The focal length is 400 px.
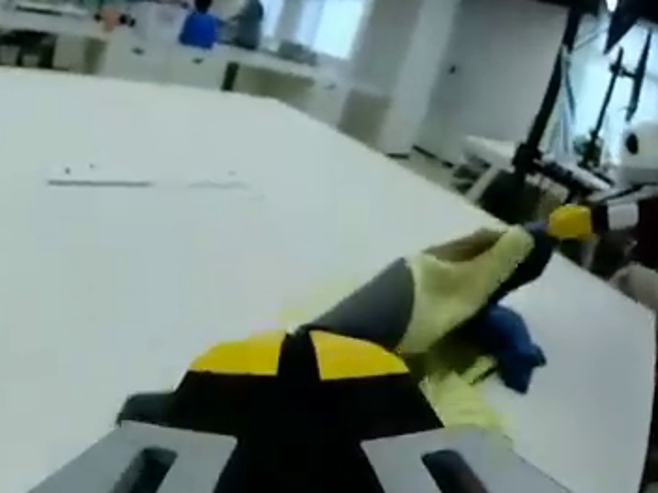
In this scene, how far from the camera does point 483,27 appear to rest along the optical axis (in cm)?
395.7

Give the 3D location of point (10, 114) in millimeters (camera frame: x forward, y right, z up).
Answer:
(436, -487, 176)

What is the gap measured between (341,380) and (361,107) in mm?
4342

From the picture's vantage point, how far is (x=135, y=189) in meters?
0.406

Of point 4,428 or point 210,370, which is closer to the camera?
point 210,370

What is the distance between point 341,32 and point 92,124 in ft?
16.047

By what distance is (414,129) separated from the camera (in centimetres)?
440.6

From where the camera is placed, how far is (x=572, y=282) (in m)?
0.566

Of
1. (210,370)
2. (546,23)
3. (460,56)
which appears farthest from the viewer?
(460,56)

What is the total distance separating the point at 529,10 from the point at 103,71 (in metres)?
4.383

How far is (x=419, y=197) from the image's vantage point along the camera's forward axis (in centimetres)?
71.9

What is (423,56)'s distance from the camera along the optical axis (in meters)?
3.936

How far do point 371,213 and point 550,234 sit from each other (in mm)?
280

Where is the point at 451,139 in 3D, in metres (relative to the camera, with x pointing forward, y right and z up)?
(4.478, 1.488, 1.235)

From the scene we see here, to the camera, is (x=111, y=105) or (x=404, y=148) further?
(x=404, y=148)

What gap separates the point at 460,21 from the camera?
13.519 feet

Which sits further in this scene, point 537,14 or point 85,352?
point 537,14

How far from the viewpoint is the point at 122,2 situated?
3.974 meters

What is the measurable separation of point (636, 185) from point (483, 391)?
0.261 m

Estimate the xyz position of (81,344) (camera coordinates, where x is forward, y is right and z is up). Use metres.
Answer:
(0.210, -0.151, -0.070)

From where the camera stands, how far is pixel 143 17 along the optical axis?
1.943m

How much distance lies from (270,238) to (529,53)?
449.8 cm

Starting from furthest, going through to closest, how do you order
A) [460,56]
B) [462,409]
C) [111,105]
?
1. [460,56]
2. [111,105]
3. [462,409]
